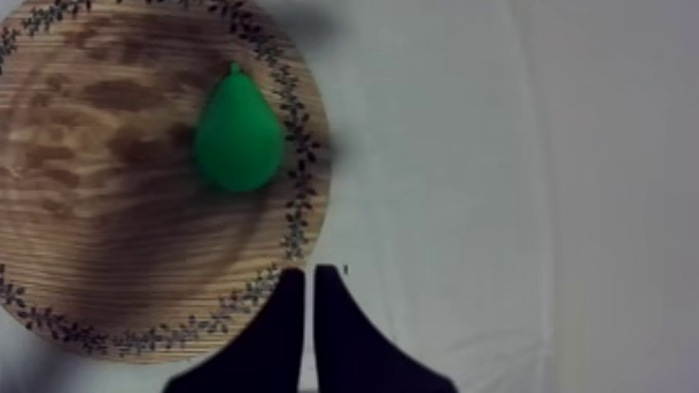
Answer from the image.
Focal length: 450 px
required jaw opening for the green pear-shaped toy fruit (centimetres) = 6
